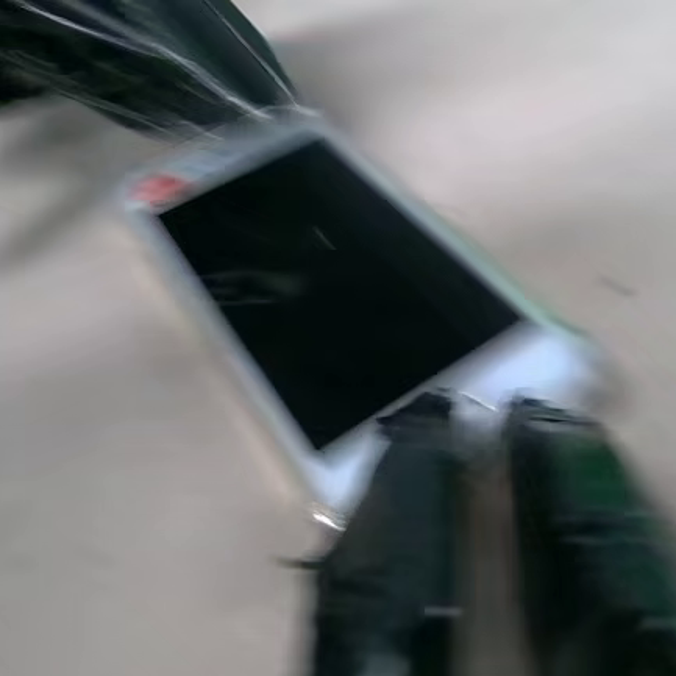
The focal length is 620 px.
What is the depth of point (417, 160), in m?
0.156
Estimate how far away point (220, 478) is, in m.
0.110
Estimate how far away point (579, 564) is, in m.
0.062
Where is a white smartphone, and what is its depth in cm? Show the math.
Pixel: (419, 311)
Edge pixels: (236, 369), (447, 226)
Size in the image = √((447 - 236)² + (369 - 226)²) = 255 px
True size ≈ 5.3 cm
Depth = focal length × true size / size in the image = 620 × 5.3 / 255 = 12.9 cm
